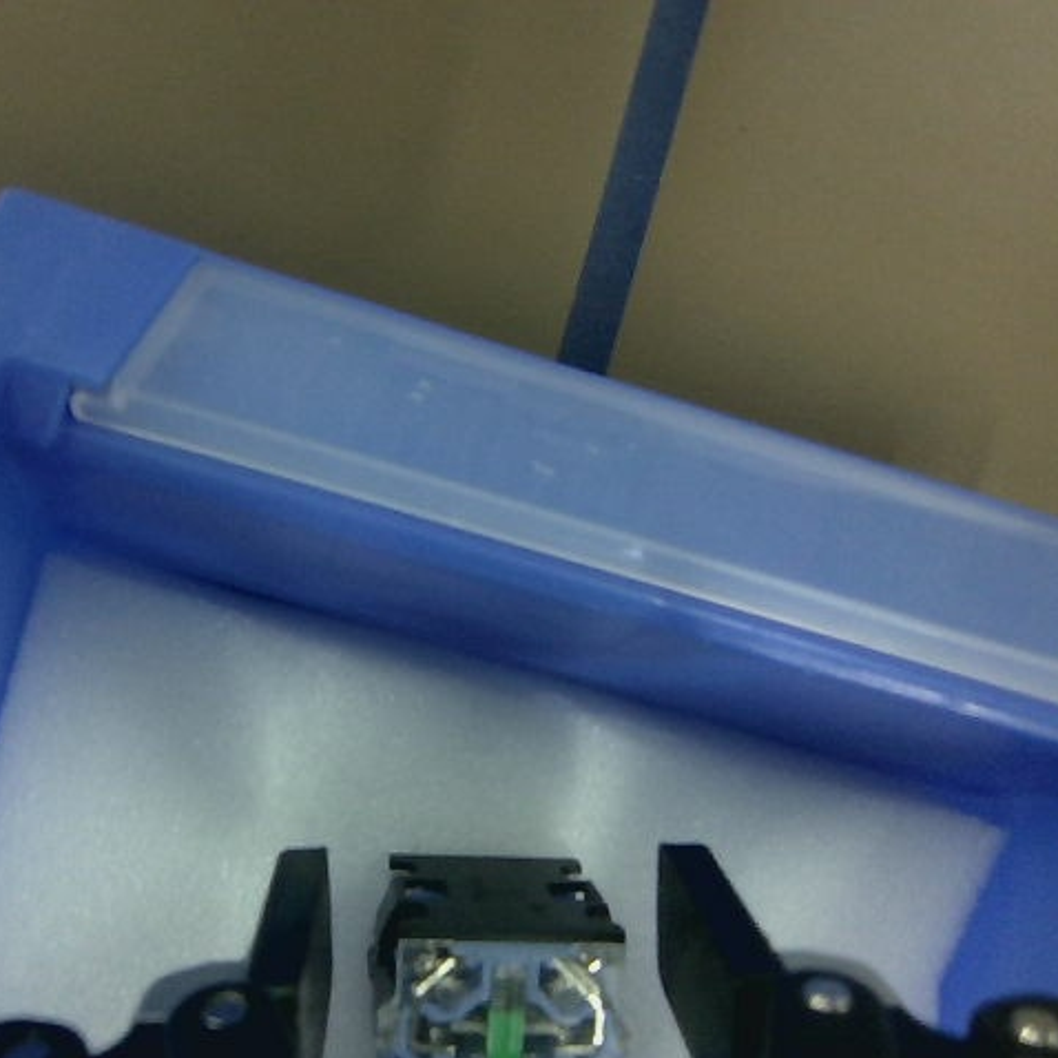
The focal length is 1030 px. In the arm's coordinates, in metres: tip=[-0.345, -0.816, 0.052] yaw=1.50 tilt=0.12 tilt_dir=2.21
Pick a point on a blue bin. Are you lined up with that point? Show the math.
Blue bin: pixel (98, 386)
Spot straight below the gripper: (491, 901)
Offset right in the image ≈ -0.051 m
Offset up in the image ≈ 0.078 m
Image right, in the arm's axes = (cos(yaw), sin(yaw)) = (cos(1.50), sin(1.50)) = (0.071, 0.997)
Image up, in the arm's axes = (-sin(yaw), cos(yaw)) = (-0.997, 0.071)
Move = offset right × image right + offset up × image up = -0.051 × (0.071, 0.997) + 0.078 × (-0.997, 0.071) = (-0.081, -0.045) m
New position = tip + move = (-0.345, -0.816) + (-0.081, -0.045) = (-0.426, -0.861) m
Length of the move = √((-0.081)² + (-0.045)²) = 0.093 m
Lined up (within 0.02 m)? 0.093 ≥ 0.02, so no
